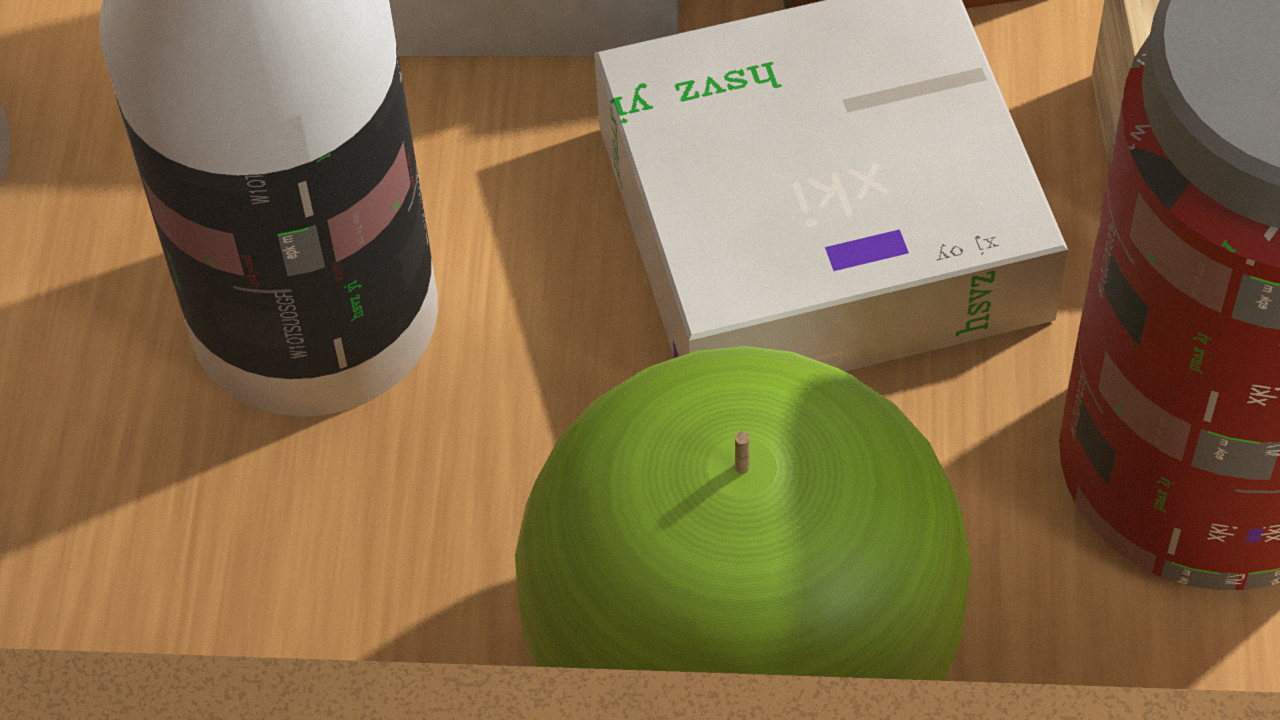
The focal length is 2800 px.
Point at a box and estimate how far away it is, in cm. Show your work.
Pixel: (829, 183)
Endpoints: (634, 233), (1020, 139)
Size in pixels = √((1020 − 634)² + (233 − 139)²) = 397 px
Real size ≈ 8.3 cm
Distance from the camera = focal length × real size ÷ size in pixels = 2800 × 8.3 ÷ 397 = 58.5 cm
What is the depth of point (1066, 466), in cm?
56.3
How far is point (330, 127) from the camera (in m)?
0.511
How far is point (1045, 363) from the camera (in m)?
0.588
